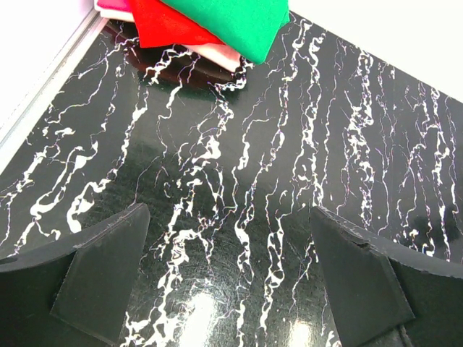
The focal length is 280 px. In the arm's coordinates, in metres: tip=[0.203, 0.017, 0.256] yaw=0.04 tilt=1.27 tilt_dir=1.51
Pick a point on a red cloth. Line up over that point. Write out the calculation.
Red cloth: pixel (161, 25)
Where the gripper would land: (171, 258)
Gap right in the picture: about -0.053 m
Gap up in the picture: about 0.336 m
Picture right, in the arm's axes = (cos(yaw), sin(yaw)) = (cos(0.04), sin(0.04)) = (0.999, 0.040)
Picture up, in the arm's axes = (-sin(yaw), cos(yaw)) = (-0.040, 0.999)
Move = gap right * picture right + gap up * picture up = -0.053 * (0.999, 0.040) + 0.336 * (-0.040, 0.999) = (-0.066, 0.334) m
New position = tip + move = (0.203, 0.017) + (-0.066, 0.334) = (0.137, 0.351) m
Distance to move = sqrt((-0.066)^2 + 0.334^2) = 0.340 m
Lined up before the move (within 0.02 m)? 0.340 >= 0.02, so no
